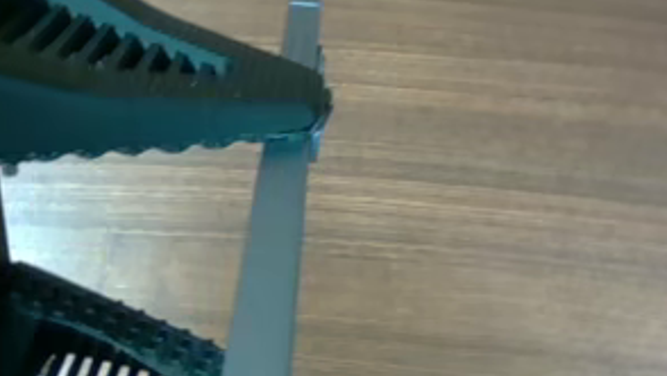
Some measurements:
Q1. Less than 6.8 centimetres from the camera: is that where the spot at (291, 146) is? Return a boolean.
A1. false

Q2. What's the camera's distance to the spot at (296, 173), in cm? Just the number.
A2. 12.4

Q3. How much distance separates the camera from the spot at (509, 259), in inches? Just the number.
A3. 18.1

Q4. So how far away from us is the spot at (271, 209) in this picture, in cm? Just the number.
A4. 11.7

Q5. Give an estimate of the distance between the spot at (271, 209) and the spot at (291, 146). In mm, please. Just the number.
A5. 17

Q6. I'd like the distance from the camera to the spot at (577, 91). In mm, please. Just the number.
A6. 505

